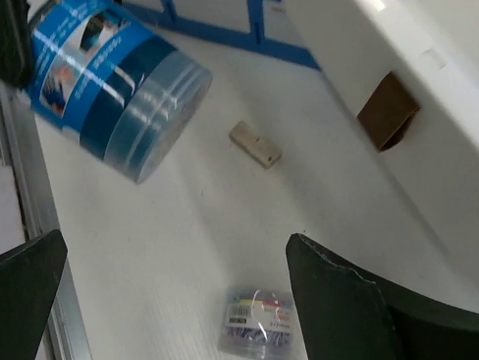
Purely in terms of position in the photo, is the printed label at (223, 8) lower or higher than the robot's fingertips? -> higher
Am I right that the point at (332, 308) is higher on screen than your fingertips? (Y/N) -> N
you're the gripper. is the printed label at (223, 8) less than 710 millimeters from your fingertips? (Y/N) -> Y
